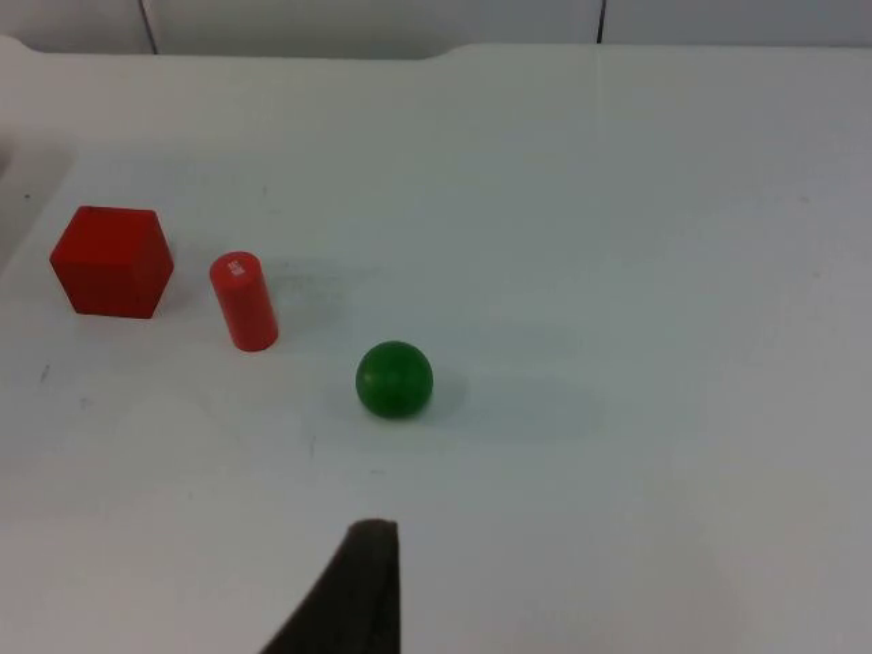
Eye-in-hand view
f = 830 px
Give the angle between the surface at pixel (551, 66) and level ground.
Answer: 0°
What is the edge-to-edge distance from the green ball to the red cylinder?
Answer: 7 cm
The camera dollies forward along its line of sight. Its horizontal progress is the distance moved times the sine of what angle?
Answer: 42°
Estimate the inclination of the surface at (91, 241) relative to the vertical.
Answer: 88°
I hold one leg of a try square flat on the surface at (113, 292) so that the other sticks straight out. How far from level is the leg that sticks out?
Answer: 2°
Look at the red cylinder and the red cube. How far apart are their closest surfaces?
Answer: 6 cm
